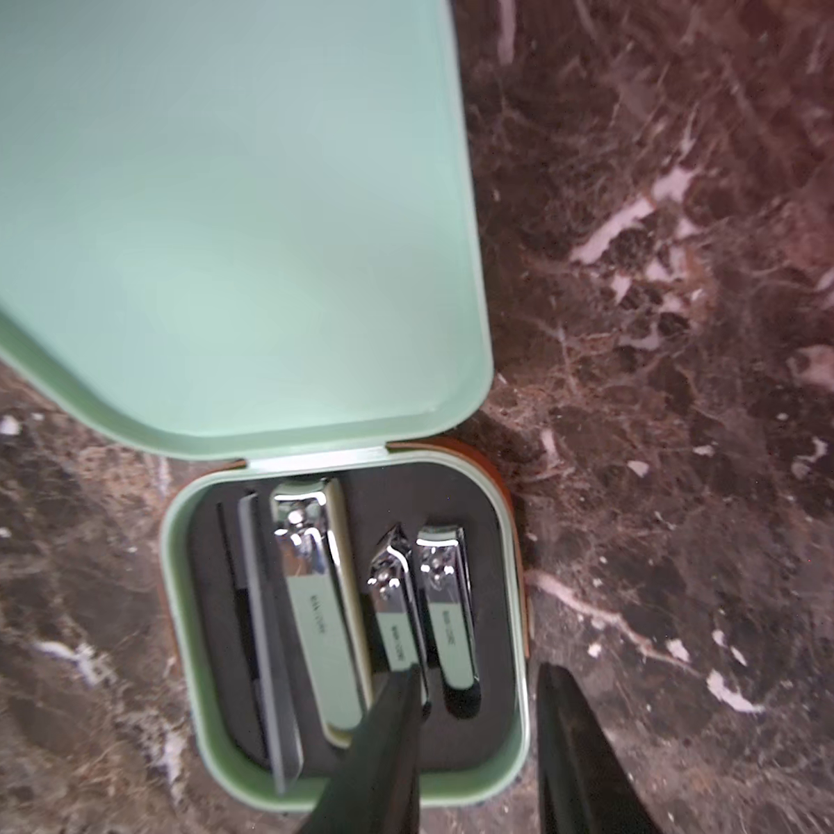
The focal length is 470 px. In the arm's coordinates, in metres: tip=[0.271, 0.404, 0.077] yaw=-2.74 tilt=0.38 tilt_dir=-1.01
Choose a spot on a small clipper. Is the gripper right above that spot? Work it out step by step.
Small clipper: pixel (446, 606)
Spot straight below the gripper: (486, 590)
Error right in the picture ≈ -0.011 m
Error up in the picture ≈ -0.004 m
Picture right, in the arm's axes = (cos(yaw), sin(yaw)) = (cos(-2.74), sin(-2.74)) = (-0.920, -0.391)
Picture up, in the arm's axes = (-sin(yaw), cos(yaw)) = (0.391, -0.920)
Move = error right * picture right + error up * picture up = -0.011 * (-0.920, -0.391) + (-0.004) * (0.391, -0.920) = (0.009, 0.008) m
Target = tip + move = (0.271, 0.404) + (0.009, 0.008) = (0.280, 0.412) m
Distance to move = sqrt(0.009^2 + 0.008^2) = 0.012 m
Lined up (within 0.02 m)? 0.012 < 0.02, so yes
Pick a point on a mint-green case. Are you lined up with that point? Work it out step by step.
Mint-green case: pixel (176, 577)
Spot straight below the gripper: (486, 590)
Error right in the picture ≈ -0.096 m
Error up in the picture ≈ 0.003 m
Picture right, in the arm's axes = (cos(yaw), sin(yaw)) = (cos(-2.74), sin(-2.74)) = (-0.920, -0.391)
Picture up, in the arm's axes = (-sin(yaw), cos(yaw)) = (0.391, -0.920)
Move = error right * picture right + error up * picture up = -0.096 * (-0.920, -0.391) + 0.003 * (0.391, -0.920) = (0.089, 0.035) m
Target = tip + move = (0.271, 0.404) + (0.089, 0.035) = (0.360, 0.439) m
Distance to move = sqrt(0.089^2 + 0.035^2) = 0.096 m
Lined up (within 0.02 m)? 0.096 >= 0.02, so no
